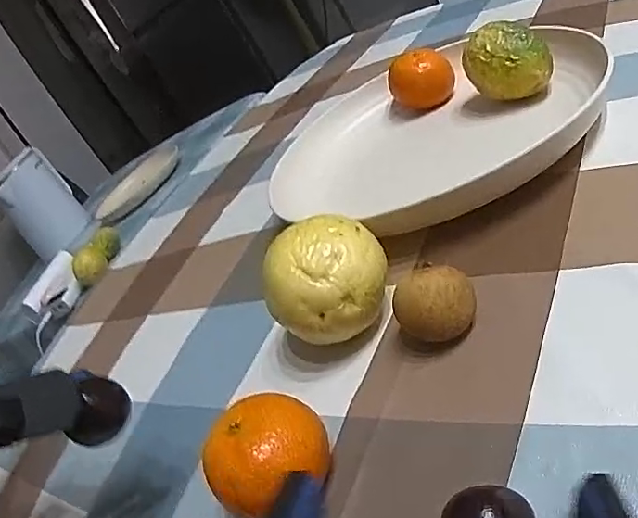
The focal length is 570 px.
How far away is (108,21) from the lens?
2.414 meters

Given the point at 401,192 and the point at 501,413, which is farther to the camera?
the point at 401,192

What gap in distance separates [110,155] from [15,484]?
305.2cm

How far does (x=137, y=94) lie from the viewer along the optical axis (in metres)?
2.702

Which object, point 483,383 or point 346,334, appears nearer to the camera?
point 483,383

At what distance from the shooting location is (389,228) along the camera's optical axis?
0.239 meters

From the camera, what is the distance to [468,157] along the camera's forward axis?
0.283 metres

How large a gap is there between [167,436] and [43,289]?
739mm

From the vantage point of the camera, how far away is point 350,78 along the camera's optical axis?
1.754 feet

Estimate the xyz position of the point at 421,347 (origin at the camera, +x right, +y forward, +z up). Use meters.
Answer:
(0.037, 0.201, -0.032)

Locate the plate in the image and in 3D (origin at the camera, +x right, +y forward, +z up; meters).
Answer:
[383, 171], at (0.035, 0.321, 0.050)

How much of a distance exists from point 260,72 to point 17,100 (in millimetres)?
1789

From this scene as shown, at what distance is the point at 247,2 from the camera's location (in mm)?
2143

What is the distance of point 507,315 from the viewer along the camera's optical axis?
18.8 centimetres

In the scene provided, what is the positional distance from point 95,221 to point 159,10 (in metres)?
1.458

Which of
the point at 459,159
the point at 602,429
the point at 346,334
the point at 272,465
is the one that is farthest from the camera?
the point at 459,159

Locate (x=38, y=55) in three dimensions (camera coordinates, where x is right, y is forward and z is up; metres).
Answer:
(-1.575, 2.712, 1.144)

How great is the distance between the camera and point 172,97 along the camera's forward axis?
2.562 metres
